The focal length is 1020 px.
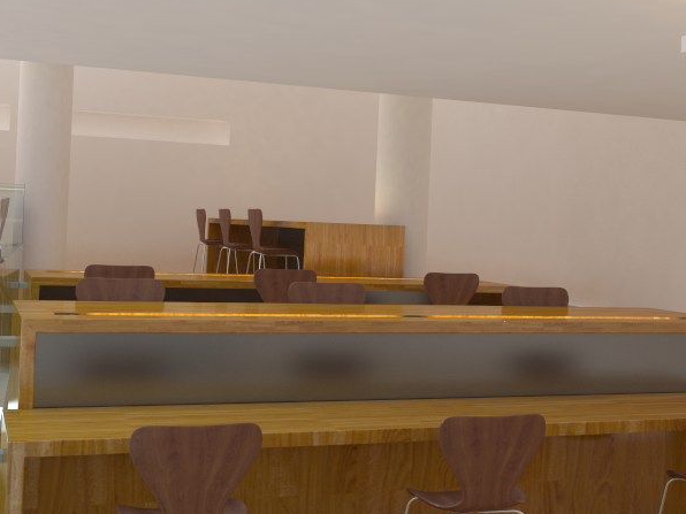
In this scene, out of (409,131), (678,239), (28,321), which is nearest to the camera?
(28,321)

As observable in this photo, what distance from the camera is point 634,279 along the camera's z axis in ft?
25.5

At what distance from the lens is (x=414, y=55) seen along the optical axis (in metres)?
1.53

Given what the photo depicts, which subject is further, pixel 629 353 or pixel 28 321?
pixel 629 353

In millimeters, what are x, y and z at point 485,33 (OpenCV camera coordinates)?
(187, -294, 1332)

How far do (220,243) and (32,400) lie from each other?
20.0ft

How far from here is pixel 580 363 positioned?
4365 millimetres

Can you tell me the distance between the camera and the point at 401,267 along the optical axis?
7495 mm

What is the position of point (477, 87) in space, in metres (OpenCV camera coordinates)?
(0.24, -0.31, 1.85)

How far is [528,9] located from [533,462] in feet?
10.9

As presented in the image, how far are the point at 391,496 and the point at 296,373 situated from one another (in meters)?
0.62

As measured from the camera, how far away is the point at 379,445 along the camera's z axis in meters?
4.00

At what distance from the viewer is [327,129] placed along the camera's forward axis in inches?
437

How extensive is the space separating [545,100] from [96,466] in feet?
7.63

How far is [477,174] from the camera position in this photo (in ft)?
33.6

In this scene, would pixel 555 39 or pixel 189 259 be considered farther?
pixel 189 259

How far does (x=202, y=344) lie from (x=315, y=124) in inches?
294

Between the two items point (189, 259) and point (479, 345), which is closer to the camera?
point (479, 345)

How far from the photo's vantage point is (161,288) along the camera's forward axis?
182 inches

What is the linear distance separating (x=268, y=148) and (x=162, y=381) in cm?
731

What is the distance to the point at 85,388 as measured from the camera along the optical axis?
366 centimetres

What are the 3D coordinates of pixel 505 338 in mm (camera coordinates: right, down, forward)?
(675, 337, 4234)

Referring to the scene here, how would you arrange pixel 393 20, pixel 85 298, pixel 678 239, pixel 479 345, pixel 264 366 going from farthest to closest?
pixel 678 239 → pixel 85 298 → pixel 479 345 → pixel 264 366 → pixel 393 20
